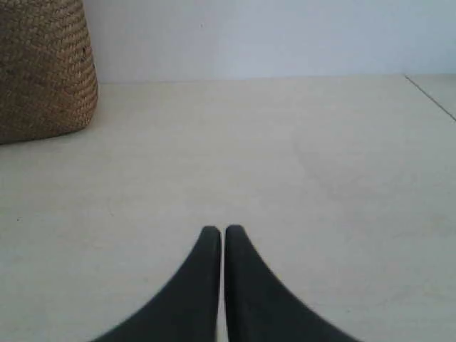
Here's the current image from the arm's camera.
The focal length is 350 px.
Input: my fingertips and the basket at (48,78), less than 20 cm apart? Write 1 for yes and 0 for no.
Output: 0
